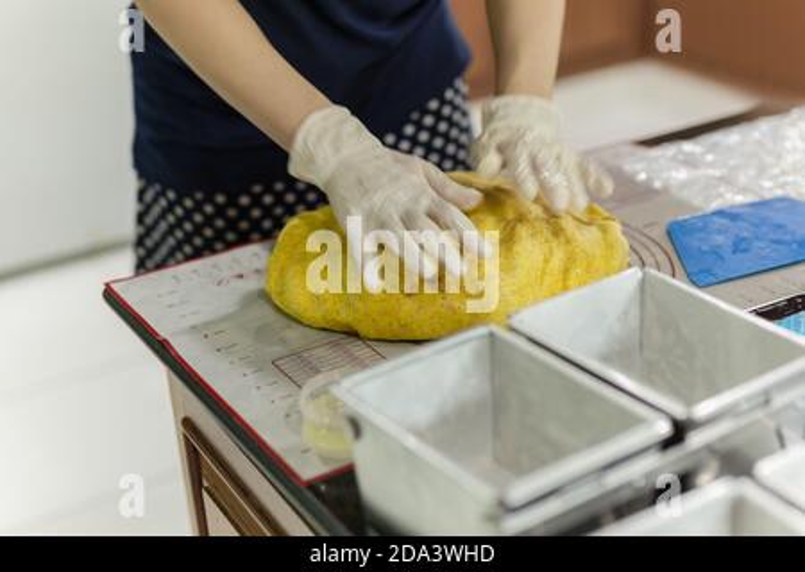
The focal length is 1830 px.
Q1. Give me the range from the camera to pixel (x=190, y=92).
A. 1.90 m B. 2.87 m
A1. A.

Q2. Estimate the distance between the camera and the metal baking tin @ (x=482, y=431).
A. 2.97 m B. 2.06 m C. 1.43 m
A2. C.

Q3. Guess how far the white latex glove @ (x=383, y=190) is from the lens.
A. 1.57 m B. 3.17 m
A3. A.

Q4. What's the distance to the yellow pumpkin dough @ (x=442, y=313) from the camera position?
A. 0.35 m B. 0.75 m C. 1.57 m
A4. C.

